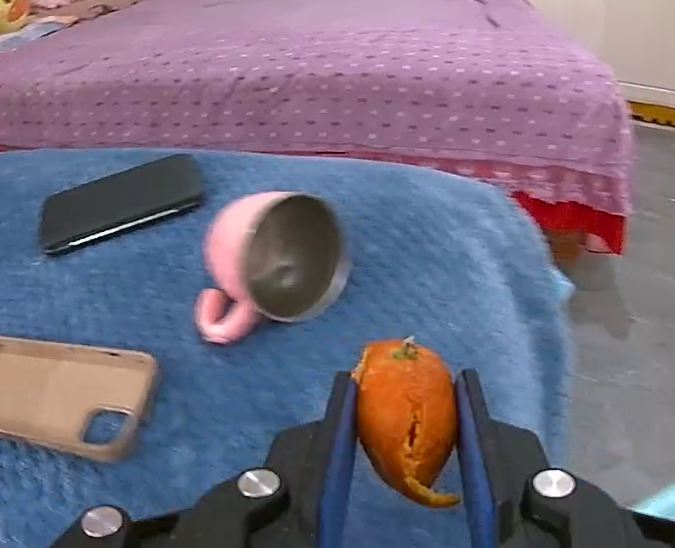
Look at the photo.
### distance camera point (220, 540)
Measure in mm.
65 millimetres.

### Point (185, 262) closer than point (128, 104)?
Yes.

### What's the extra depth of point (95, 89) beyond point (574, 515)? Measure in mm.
967 millimetres.

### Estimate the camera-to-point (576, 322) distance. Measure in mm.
1043 millimetres.

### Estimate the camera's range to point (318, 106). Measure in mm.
986 millimetres.

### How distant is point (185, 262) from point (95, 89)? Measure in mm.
876 millimetres.

